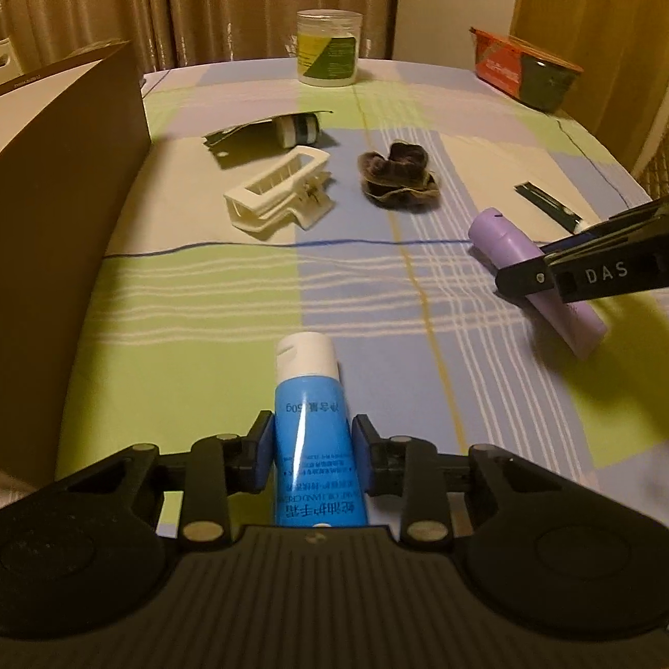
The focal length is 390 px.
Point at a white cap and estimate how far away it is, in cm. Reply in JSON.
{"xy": [307, 357], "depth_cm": 15.4}
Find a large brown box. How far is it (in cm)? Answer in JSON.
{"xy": [15, 246], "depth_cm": 13.5}
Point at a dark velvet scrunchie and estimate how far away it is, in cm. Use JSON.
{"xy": [395, 172], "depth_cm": 25.6}
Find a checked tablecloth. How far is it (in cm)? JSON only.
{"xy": [199, 287], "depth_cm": 22.7}
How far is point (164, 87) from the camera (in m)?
0.45
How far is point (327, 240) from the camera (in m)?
0.25
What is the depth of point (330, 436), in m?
0.13
